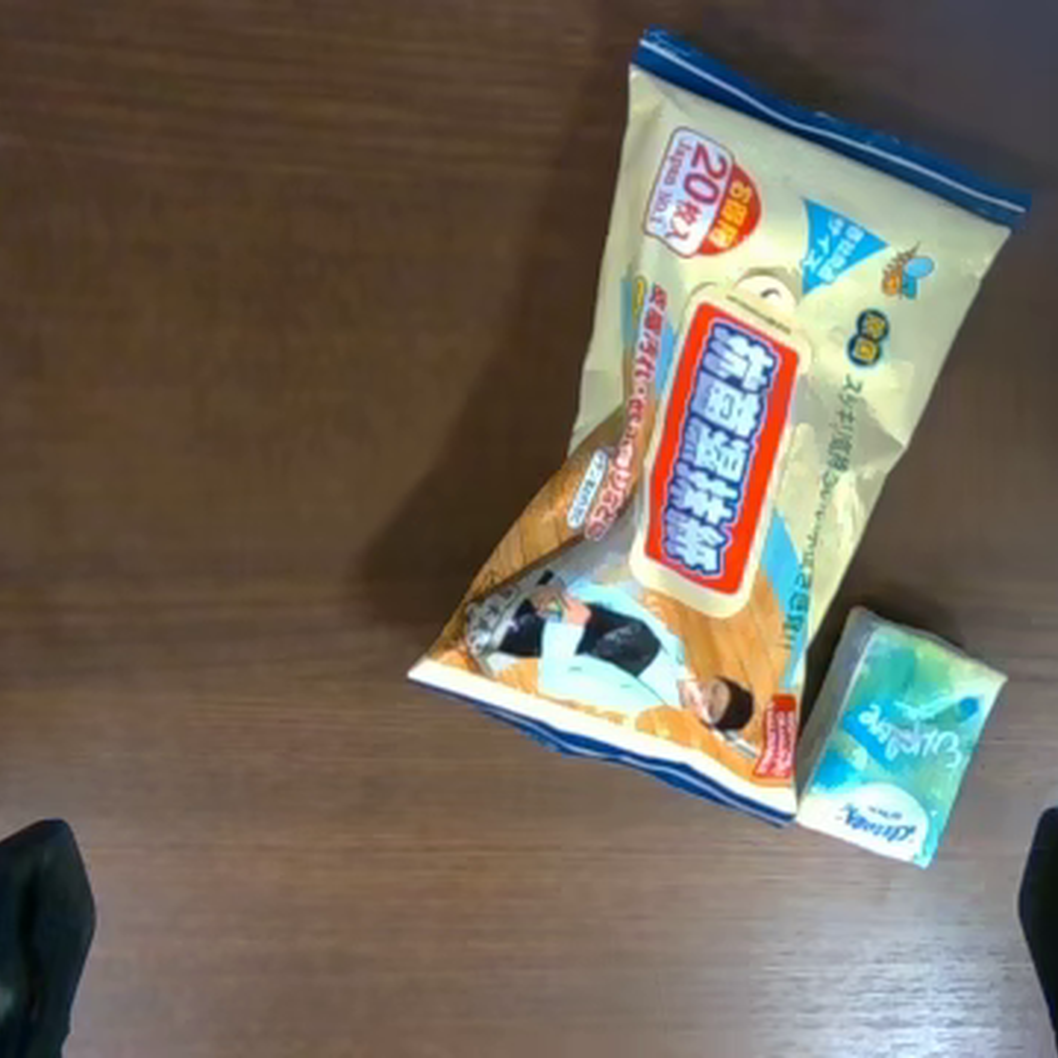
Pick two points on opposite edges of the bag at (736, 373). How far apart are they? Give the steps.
True size ≈ 22.0 cm
Edges: (591, 754), (834, 117)
Size in pixels = √((834 − 591)² + (754 − 117)²) = 682 px
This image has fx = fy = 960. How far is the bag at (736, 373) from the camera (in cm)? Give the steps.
Distance = focal length × true size / size in pixels = 960 × 22.0 / 682 = 31.0 cm
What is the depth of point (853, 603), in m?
0.34
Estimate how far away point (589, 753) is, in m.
0.31
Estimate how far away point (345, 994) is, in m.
0.34
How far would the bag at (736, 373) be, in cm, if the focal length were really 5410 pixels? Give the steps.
Distance = focal length × true size / size in pixels = 5410 × 22.0 / 682 = 174.5 cm
